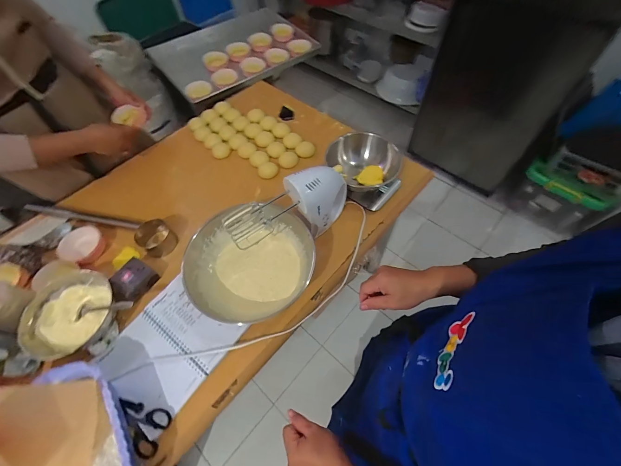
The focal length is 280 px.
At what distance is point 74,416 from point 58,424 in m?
0.022

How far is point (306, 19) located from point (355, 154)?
83.31 inches

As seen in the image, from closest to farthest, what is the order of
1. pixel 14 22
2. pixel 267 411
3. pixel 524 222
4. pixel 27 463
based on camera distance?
pixel 27 463 → pixel 14 22 → pixel 267 411 → pixel 524 222

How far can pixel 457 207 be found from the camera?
1680 millimetres

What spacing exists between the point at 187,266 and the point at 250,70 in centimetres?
94.2

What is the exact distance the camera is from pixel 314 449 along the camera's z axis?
0.399 m

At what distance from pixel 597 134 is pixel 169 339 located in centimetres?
168.8

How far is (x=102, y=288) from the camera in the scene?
0.630 m

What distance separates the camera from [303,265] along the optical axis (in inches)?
24.14

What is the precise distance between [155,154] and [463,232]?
5.239 ft

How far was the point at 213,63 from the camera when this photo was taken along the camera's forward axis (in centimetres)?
109.3

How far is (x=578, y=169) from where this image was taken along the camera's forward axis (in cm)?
126.4

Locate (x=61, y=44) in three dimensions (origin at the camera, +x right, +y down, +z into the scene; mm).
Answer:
(-647, -488, 727)

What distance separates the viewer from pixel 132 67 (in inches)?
60.74

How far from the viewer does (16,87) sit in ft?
1.982

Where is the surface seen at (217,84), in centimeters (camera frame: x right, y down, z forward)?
(-35.6, -56.8, 107.3)

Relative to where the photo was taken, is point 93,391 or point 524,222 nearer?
point 93,391

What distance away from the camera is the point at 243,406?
1.137 meters

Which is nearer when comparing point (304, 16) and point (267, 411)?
point (267, 411)

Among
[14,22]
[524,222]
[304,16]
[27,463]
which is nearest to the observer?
[27,463]

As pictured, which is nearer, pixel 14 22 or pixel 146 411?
pixel 146 411

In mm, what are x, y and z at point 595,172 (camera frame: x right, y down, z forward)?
(1251, -266, 1232)

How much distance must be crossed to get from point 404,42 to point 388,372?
79.77 inches
